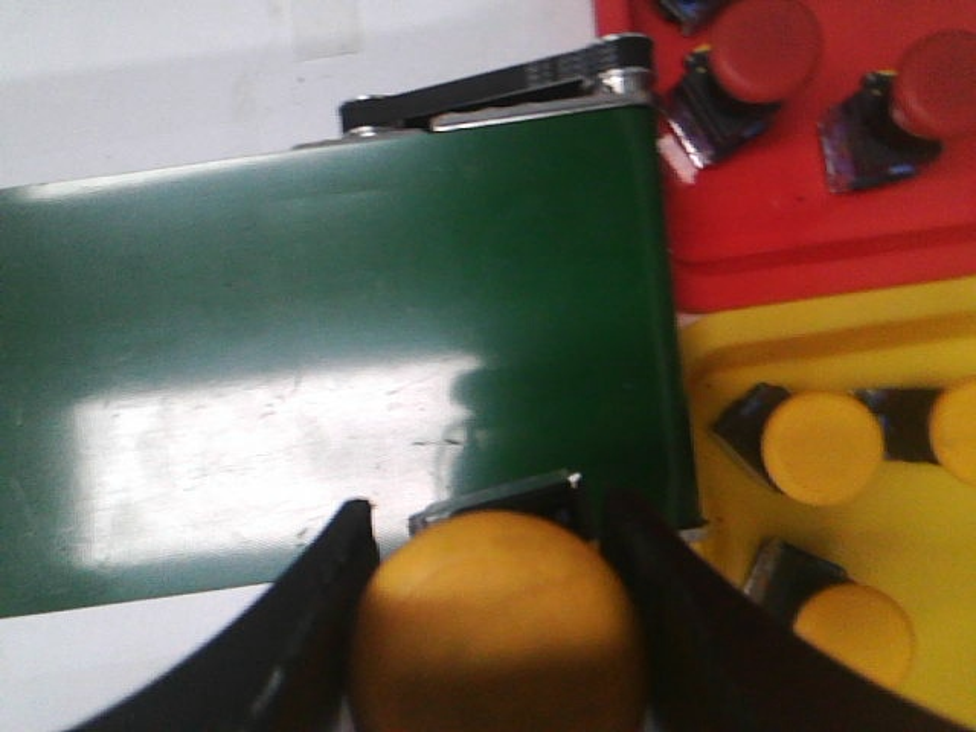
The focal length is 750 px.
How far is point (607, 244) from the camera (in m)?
0.262
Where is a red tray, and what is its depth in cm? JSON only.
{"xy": [760, 235], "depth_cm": 32.7}
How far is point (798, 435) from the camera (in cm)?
24.8
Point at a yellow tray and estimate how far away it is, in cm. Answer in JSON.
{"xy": [903, 537], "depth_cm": 32.0}
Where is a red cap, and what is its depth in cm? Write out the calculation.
Pixel: (767, 41)
Endpoints: (711, 51), (821, 51)
Apparent size = 821 − 711 = 110 px
Real size ≈ 3.6 cm
Depth = focal length × real size / apparent size = 750 × 3.6 / 110 = 24.5 cm
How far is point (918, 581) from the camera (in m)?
0.319
